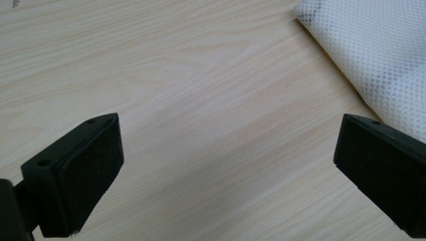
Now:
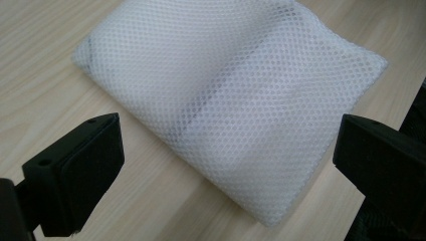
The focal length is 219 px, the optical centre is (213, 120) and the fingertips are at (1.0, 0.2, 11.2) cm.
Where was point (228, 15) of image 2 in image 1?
out of view
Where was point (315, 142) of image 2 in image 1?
out of view
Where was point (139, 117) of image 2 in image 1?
[339, 65]
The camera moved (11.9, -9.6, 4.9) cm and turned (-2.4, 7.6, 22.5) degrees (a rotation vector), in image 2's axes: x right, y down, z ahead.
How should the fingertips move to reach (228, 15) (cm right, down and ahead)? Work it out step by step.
In image 1: out of view, so can't triangulate
Estimated depth ~ 18.6 cm
Right of the camera = (x - centre x) * depth / focal length = (228 - 213) * 18.6 / 219 = 1.3 cm
Down from the camera = (y - centre y) * depth / focal length = (15 - 120) * 18.6 / 219 = -8.9 cm
From the fingertips = (right, down, depth) - fingertips = (1.3, -8.9, 18.6) - (1.0, 0.2, 11.2) = (0.3, -9.1, 7.4) cm
Between the fingers? no
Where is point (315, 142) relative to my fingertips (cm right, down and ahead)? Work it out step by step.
In image 1: out of view, so can't triangulate
Estimated depth ~ 15.5 cm
Right of the camera = (x - centre x) * depth / focal length = (315 - 213) * 15.5 / 219 = 7.2 cm
Down from the camera = (y - centre y) * depth / focal length = (142 - 120) * 15.5 / 219 = 1.6 cm
From the fingertips = (right, down, depth) - fingertips = (7.2, 1.6, 15.5) - (1.0, 0.2, 11.2) = (6.2, 1.4, 4.3) cm
Between the fingers? no
